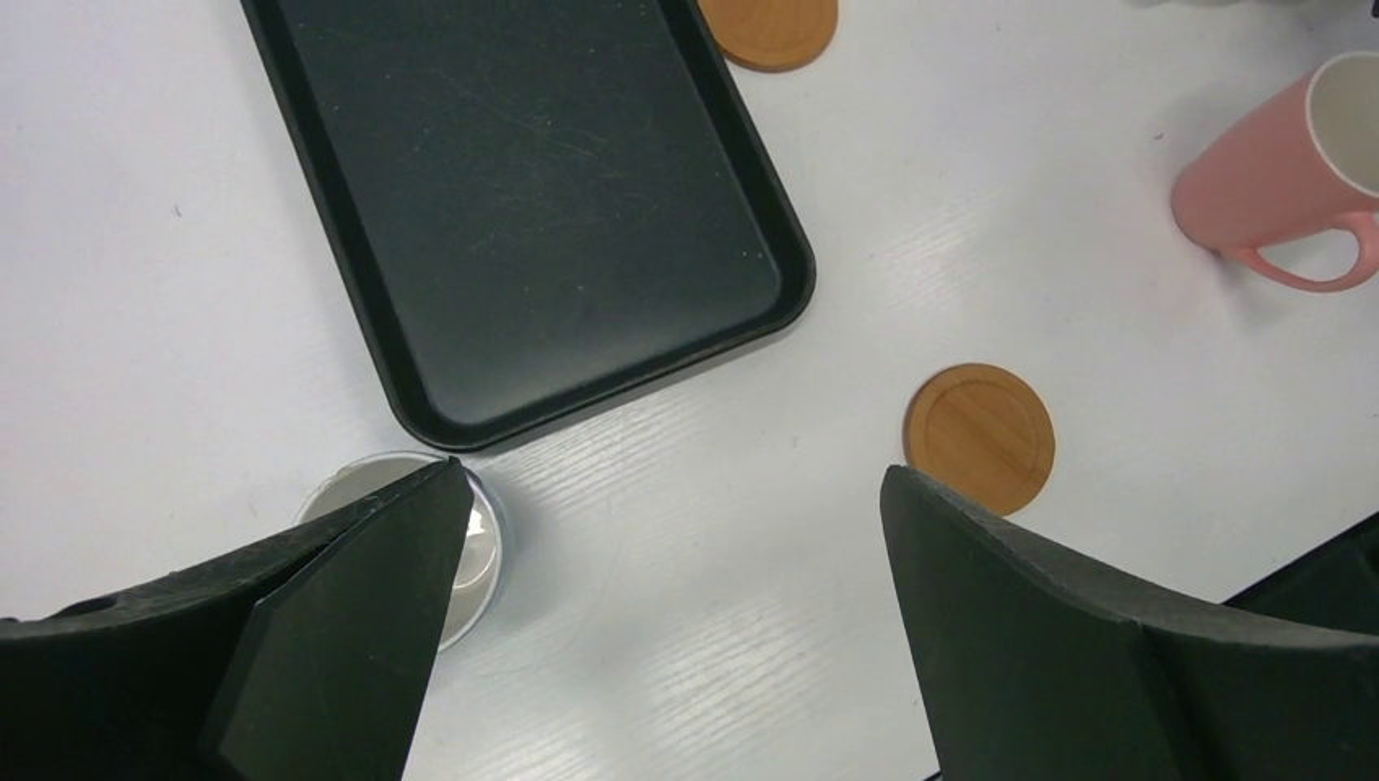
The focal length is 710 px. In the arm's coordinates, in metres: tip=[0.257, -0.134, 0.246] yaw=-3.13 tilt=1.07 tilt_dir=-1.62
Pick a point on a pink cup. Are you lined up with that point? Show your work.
Pink cup: at (1280, 183)
Where the gripper would land, going straight down: (650, 508)
Gap right in the image ≈ 0.337 m
Gap up in the image ≈ 0.173 m
Image right, in the arm's axes = (cos(yaw), sin(yaw)) = (cos(-3.13), sin(-3.13)) = (-1.000, -0.012)
Image up, in the arm's axes = (-sin(yaw), cos(yaw)) = (0.012, -1.000)
Move = gap right × image right + gap up × image up = 0.337 × (-1.000, -0.012) + 0.173 × (0.012, -1.000) = (-0.335, -0.177) m
Target = tip + move = (0.257, -0.134) + (-0.335, -0.177) = (-0.078, -0.311) m
Length of the move = √((-0.335)² + (-0.177)²) = 0.379 m
Lined up (within 0.02 m)? 0.379 ≥ 0.02, so no
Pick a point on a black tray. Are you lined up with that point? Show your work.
Black tray: at (561, 226)
Where the gripper would land, going straight down: (650, 508)
Gap right in the image ≈ -0.053 m
Gap up in the image ≈ 0.160 m
Image right, in the arm's axes = (cos(yaw), sin(yaw)) = (cos(-3.13), sin(-3.13)) = (-1.000, -0.012)
Image up, in the arm's axes = (-sin(yaw), cos(yaw)) = (0.012, -1.000)
Move = gap right × image right + gap up × image up = -0.053 × (-1.000, -0.012) + 0.160 × (0.012, -1.000) = (0.055, -0.159) m
Target = tip + move = (0.257, -0.134) + (0.055, -0.159) = (0.312, -0.293) m
Length of the move = √(0.055² + (-0.159)²) = 0.168 m
Lined up (within 0.02 m)? 0.168 ≥ 0.02, so no
